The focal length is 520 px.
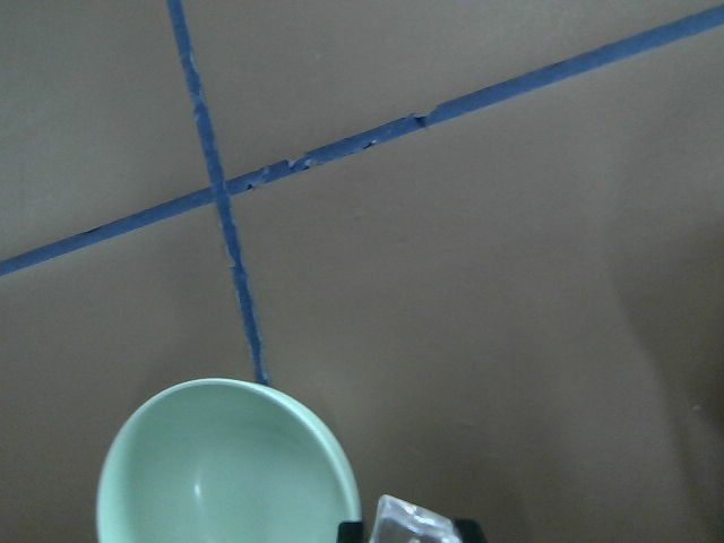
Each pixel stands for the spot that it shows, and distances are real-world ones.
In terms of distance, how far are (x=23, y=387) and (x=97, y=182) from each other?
0.15 m

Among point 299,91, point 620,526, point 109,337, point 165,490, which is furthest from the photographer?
point 109,337

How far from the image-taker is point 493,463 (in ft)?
0.88

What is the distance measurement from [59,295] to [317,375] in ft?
0.62

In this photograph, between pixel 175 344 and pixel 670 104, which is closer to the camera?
pixel 670 104

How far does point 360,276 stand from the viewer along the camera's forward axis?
295mm

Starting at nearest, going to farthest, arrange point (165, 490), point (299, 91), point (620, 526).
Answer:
point (620, 526)
point (165, 490)
point (299, 91)

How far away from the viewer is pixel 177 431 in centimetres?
28.1

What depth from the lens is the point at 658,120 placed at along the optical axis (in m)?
0.26

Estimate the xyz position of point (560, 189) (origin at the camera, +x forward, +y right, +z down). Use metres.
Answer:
(0.271, 0.102, -0.042)

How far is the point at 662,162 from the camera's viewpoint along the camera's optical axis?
26.0 centimetres

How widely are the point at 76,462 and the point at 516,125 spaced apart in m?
0.34

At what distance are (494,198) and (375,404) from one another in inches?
5.09

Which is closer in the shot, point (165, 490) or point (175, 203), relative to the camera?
point (165, 490)

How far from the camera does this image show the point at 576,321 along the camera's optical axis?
10.39 inches

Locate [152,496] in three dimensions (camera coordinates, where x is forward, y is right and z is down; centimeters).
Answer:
(28.4, -11.5, 12.3)

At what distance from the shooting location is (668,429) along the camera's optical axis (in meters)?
0.25

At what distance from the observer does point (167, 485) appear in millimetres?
289

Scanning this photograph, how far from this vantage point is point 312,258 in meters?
0.30

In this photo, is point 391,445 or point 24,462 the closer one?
point 391,445

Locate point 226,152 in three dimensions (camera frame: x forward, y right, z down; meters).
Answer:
(0.323, -0.084, -0.073)

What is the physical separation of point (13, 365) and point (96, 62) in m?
0.21

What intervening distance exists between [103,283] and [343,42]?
214 millimetres
